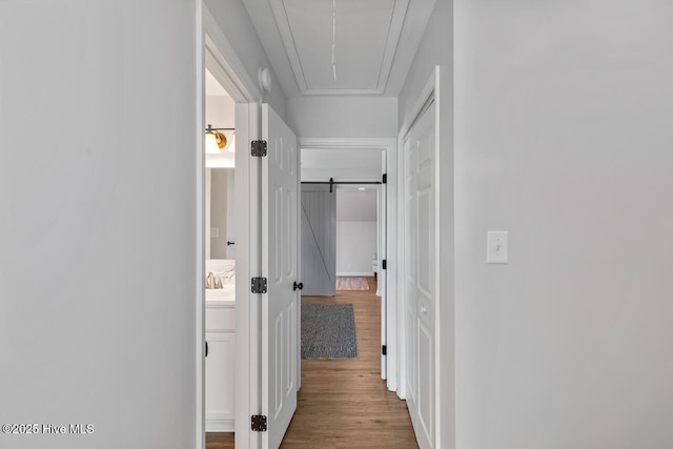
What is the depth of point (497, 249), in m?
1.45
